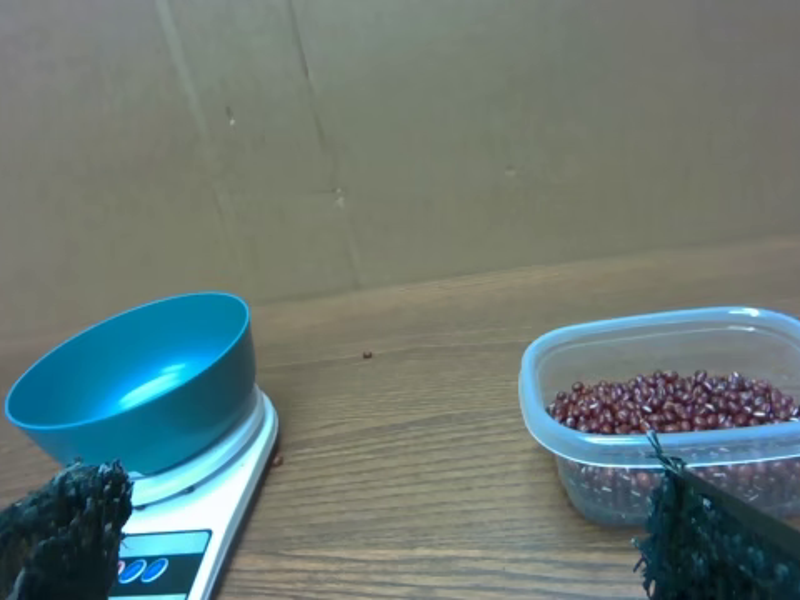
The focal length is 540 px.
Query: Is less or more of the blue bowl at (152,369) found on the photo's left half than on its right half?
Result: More.
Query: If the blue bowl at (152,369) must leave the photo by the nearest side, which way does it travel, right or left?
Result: Left.
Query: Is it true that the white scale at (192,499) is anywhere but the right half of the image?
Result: Yes.
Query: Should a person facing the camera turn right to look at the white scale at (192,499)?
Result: Yes.
